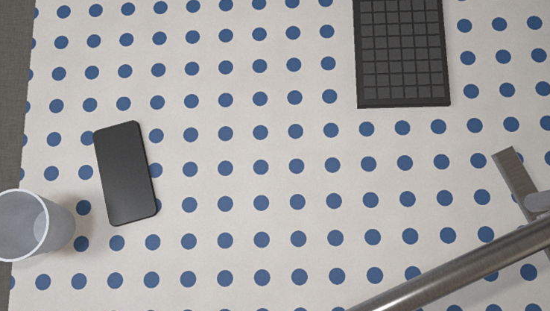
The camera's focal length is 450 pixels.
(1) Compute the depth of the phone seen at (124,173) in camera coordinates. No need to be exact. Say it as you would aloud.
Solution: Sixty-four centimetres.
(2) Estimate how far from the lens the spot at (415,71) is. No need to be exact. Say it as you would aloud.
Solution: Sixty-three centimetres.
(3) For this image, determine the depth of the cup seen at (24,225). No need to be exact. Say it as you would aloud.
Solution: Sixty-three centimetres.
